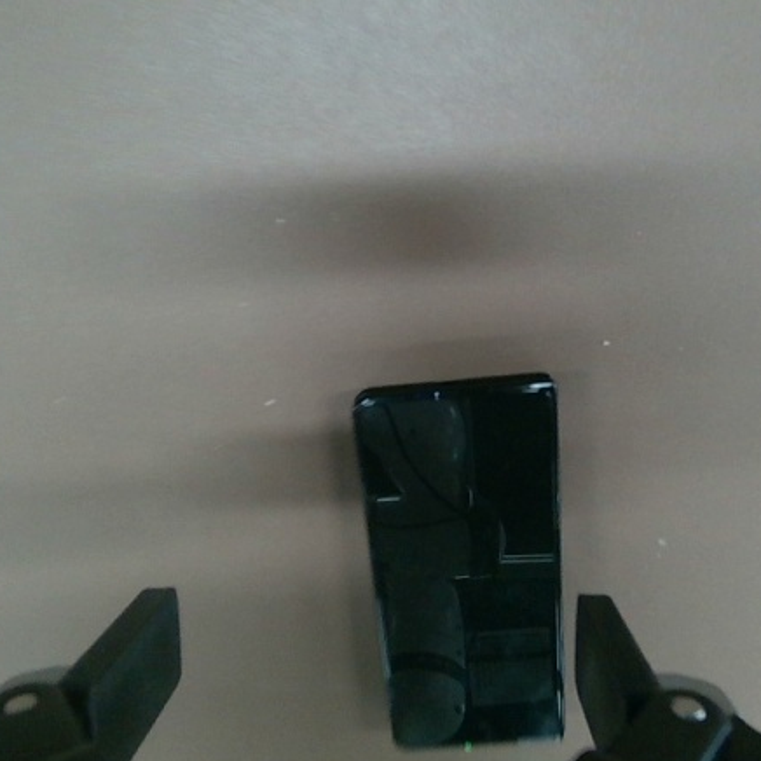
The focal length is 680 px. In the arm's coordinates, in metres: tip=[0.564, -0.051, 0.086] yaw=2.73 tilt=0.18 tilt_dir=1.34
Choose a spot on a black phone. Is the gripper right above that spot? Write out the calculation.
Black phone: pixel (456, 456)
Where the gripper would land: (388, 469)
Gap right in the image ≈ 0.024 m
Gap up in the image ≈ 0.004 m
Image right, in the arm's axes = (cos(yaw), sin(yaw)) = (cos(2.73), sin(2.73)) = (-0.916, 0.400)
Image up, in the arm's axes = (-sin(yaw), cos(yaw)) = (-0.400, -0.916)
Move = gap right · image right + gap up · image up = 0.024 · (-0.916, 0.400) + 0.004 · (-0.400, -0.916) = (-0.024, 0.006) m
New position = tip + move = (0.564, -0.051) + (-0.024, 0.006) = (0.540, -0.045) m
Distance to move = √((-0.024)² + 0.006²) = 0.025 m
Lined up (within 0.02 m)? 0.025 ≥ 0.02, so no
